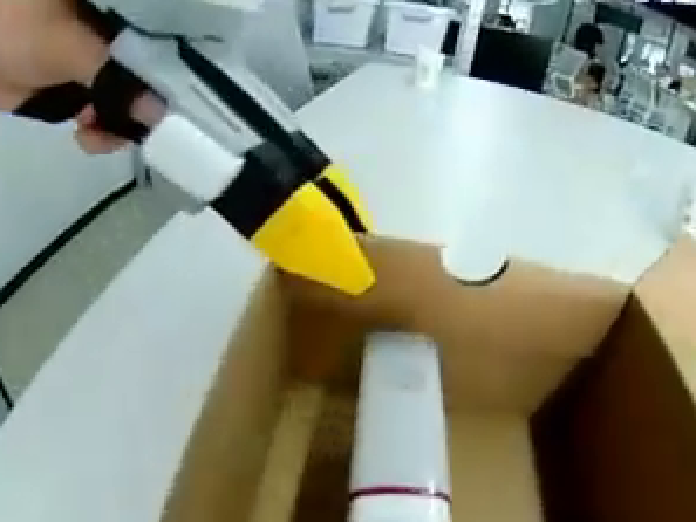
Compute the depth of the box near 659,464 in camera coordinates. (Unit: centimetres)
14.4
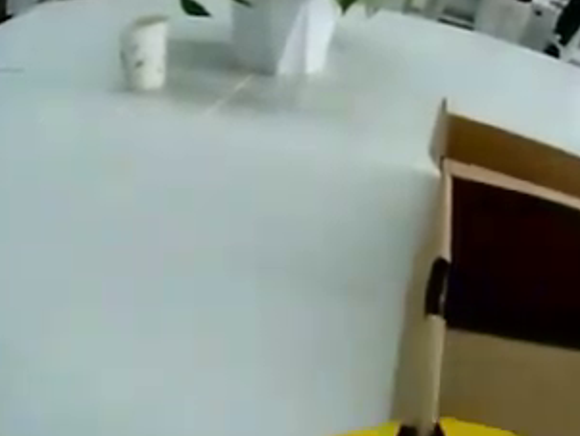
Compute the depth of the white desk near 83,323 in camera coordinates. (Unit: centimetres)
22.7
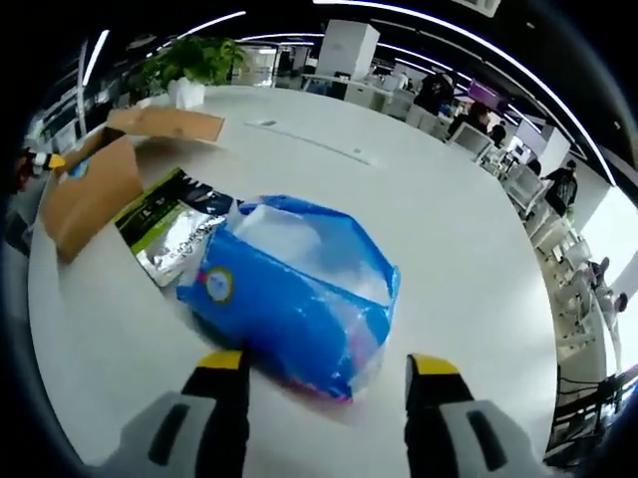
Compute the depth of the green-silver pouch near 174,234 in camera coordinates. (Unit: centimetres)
16.1
